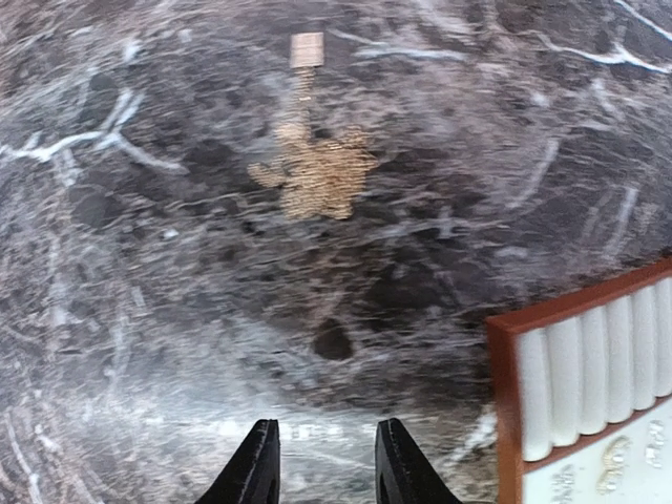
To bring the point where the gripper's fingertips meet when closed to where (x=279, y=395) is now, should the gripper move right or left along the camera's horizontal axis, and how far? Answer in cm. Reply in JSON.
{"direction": "left", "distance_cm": 1.9}

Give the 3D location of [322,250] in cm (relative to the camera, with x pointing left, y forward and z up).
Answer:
(0.1, 13.7, 0.1)

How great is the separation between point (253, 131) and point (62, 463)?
0.677ft

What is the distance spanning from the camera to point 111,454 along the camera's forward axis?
140mm

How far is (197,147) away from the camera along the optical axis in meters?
0.140

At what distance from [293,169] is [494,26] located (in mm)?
119

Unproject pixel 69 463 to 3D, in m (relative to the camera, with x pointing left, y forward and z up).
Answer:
(0.142, 0.141, -0.117)

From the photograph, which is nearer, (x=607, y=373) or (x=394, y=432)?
(x=394, y=432)

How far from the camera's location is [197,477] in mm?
137

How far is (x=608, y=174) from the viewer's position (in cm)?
13.1

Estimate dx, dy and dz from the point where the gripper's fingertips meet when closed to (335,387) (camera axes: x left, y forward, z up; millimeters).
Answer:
(-3, 42, -1)

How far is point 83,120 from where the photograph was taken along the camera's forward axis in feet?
0.469

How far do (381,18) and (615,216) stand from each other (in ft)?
0.466

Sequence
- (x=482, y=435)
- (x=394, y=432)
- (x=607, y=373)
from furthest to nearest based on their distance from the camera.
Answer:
(x=482, y=435)
(x=607, y=373)
(x=394, y=432)

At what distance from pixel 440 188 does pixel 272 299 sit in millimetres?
79

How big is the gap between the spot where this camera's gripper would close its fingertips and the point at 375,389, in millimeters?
46

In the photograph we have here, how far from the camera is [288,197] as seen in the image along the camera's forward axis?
0.137 meters

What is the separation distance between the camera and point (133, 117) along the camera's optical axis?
0.141 m

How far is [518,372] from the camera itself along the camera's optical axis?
112mm

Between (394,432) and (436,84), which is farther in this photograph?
(436,84)

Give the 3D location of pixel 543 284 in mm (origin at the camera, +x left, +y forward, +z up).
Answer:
(-91, 132, -13)

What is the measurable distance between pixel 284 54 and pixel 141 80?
70 mm

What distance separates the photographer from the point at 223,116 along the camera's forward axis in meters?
0.139

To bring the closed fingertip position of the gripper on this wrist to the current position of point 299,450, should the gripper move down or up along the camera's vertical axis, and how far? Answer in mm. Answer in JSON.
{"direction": "down", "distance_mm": 31}

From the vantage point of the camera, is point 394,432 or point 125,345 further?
point 125,345

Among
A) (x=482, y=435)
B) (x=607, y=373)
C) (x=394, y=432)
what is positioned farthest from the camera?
(x=482, y=435)

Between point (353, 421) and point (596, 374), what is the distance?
102mm
